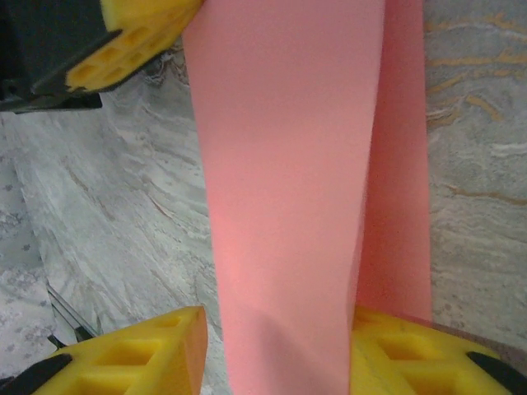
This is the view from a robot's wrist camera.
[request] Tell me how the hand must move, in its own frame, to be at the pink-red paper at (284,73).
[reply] Right by 0.006 m, then up by 0.064 m, then forward by 0.043 m
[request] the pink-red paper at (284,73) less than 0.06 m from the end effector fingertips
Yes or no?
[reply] No
